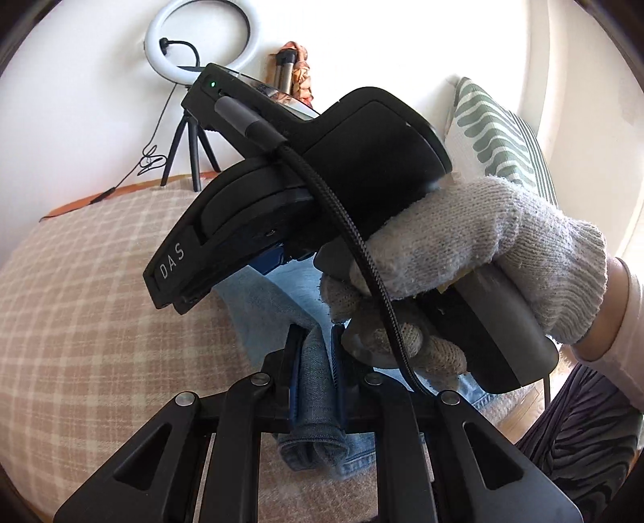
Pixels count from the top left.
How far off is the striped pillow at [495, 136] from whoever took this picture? 51.2 centimeters
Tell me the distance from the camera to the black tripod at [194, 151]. 39.7 centimeters
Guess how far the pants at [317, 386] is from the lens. 9.3 centimeters
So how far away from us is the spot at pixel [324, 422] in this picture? 8.0 centimeters
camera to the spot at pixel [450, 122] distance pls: 62.0 centimeters
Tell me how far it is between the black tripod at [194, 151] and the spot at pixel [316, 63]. 35.9 centimeters
